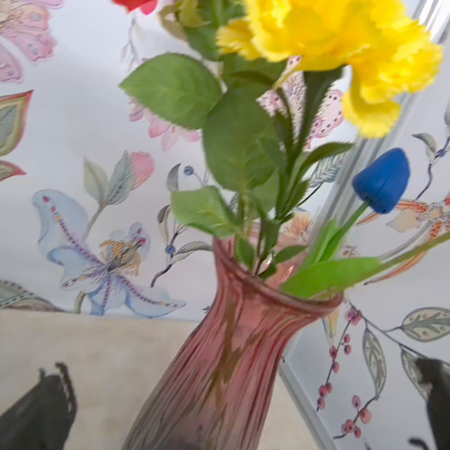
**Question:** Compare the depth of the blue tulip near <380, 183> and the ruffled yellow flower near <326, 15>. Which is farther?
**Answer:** blue tulip

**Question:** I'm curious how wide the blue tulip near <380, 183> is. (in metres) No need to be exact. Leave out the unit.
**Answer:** 0.04

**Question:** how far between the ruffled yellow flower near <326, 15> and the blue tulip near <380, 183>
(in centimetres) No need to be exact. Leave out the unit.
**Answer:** 16

